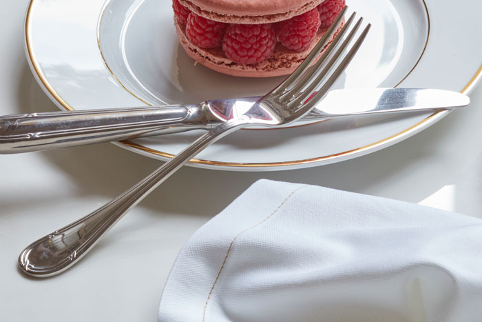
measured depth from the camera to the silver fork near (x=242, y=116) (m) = 0.59
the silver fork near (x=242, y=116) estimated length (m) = 0.17
